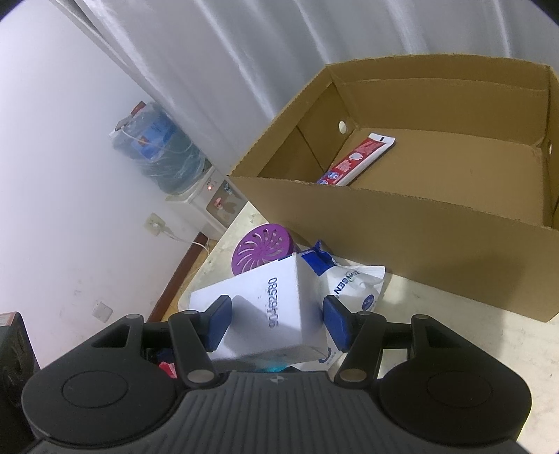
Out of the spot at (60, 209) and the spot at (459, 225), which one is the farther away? the spot at (60, 209)
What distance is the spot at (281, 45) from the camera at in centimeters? 43.0 cm
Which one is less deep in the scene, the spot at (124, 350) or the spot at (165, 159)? the spot at (124, 350)
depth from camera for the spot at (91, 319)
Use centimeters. 100.1 cm
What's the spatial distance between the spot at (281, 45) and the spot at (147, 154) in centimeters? 68.0 cm
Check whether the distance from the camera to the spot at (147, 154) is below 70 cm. no
